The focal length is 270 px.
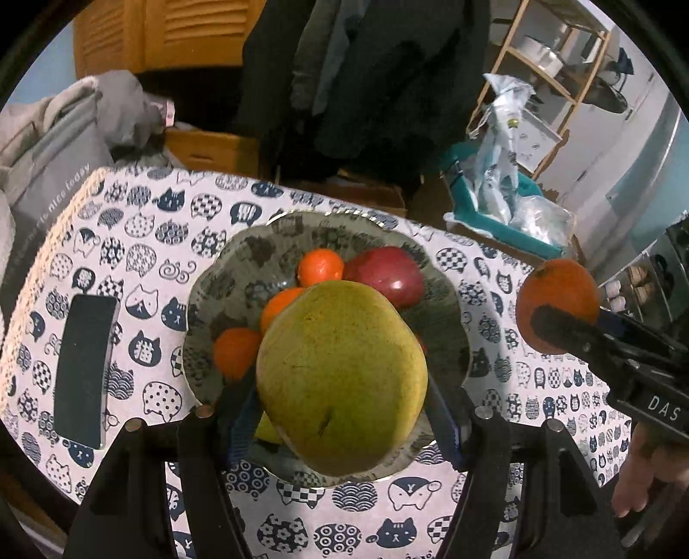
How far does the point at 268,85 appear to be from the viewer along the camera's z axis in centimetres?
37.5

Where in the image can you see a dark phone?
(86,370)

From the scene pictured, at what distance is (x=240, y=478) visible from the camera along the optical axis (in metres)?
0.168

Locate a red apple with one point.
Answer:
[386,275]

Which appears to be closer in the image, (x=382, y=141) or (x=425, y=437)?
(x=425, y=437)

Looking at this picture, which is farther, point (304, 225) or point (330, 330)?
point (304, 225)

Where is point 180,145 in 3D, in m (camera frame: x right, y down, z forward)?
(-0.480, -0.430, 0.585)

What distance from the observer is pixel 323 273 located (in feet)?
0.780

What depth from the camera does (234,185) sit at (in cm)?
28.6

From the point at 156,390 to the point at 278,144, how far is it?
0.706 metres

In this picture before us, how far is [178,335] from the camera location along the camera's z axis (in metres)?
0.217

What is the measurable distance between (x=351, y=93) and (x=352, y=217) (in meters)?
0.250

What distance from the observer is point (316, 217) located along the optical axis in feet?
0.947

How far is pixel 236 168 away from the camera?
2.150 ft

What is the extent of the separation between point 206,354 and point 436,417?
18.9 cm

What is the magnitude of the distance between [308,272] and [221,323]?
3.84 inches

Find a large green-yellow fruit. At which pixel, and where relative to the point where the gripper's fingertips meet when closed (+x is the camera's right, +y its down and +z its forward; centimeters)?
(342, 379), offset (0.0, -0.9, -5.6)

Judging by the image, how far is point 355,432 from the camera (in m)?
0.071

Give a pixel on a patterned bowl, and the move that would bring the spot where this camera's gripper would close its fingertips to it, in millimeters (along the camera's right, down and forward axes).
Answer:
(224,280), offset (-118, -45, 115)

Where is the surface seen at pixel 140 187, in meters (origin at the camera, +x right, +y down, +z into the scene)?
(-0.267, -0.137, 0.254)

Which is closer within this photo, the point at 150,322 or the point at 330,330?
the point at 330,330
